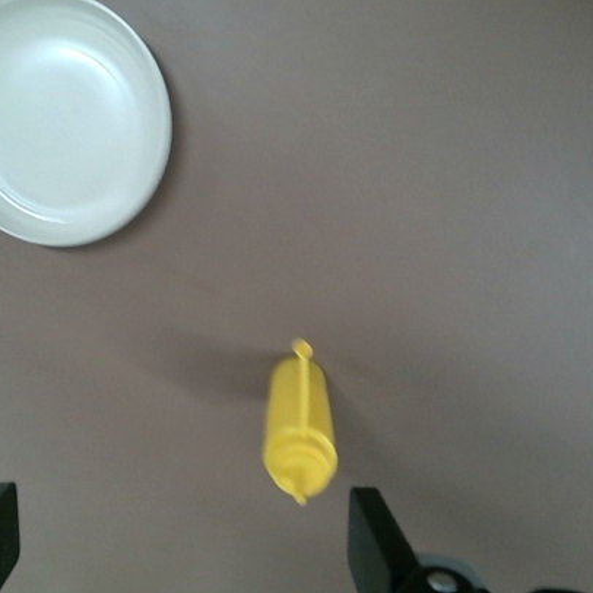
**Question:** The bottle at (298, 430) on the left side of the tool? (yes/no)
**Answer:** No.

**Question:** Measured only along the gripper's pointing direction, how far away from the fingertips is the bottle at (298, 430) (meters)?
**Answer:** About 0.205 meters along the axis.

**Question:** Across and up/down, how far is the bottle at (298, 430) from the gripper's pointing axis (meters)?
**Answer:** Move the gripper 0.061 meters right and 0.055 meters down.

